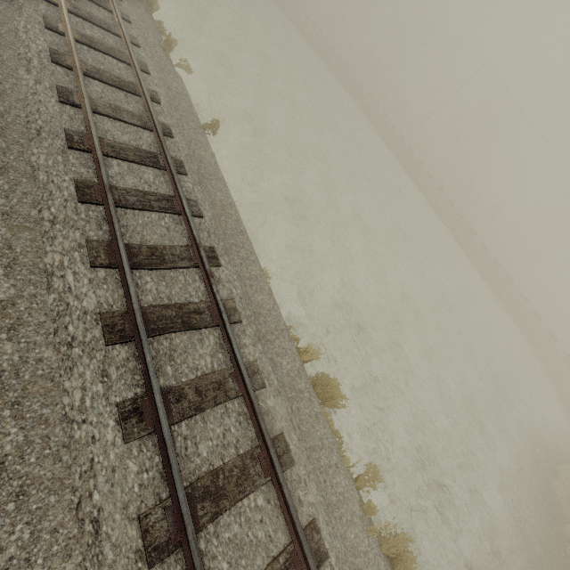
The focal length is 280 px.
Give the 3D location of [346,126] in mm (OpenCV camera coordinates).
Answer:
(5576, -14448, 26047)

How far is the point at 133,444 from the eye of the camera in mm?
3885

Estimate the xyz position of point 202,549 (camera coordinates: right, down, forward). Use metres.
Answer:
(-1.09, 3.49, 3.76)

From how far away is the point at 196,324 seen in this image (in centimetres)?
533

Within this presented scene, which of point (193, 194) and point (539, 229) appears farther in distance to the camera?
point (539, 229)

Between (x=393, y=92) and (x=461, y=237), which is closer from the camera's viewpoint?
(x=461, y=237)

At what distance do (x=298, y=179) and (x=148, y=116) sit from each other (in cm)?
824

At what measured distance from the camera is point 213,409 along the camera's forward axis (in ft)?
15.7

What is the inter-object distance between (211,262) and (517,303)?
32629 mm

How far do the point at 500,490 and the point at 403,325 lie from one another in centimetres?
655

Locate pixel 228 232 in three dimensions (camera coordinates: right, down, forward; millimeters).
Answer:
(-1487, -1370, 7492)

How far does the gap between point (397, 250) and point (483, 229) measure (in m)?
29.5

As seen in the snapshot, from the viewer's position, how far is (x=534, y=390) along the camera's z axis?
61.2 feet

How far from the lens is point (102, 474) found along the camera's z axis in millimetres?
3570

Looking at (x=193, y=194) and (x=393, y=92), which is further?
(x=393, y=92)

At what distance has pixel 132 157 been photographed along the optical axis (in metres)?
6.53

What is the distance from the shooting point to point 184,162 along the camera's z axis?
7.66 meters

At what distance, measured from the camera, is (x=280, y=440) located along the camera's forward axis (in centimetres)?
516

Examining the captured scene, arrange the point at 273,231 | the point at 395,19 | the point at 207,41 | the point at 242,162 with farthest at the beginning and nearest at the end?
1. the point at 395,19
2. the point at 207,41
3. the point at 242,162
4. the point at 273,231

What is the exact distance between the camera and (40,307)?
4180mm

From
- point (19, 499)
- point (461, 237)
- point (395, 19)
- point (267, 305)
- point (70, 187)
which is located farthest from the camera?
point (395, 19)

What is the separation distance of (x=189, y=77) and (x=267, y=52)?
14.5 meters

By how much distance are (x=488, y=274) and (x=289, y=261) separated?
24.7 m
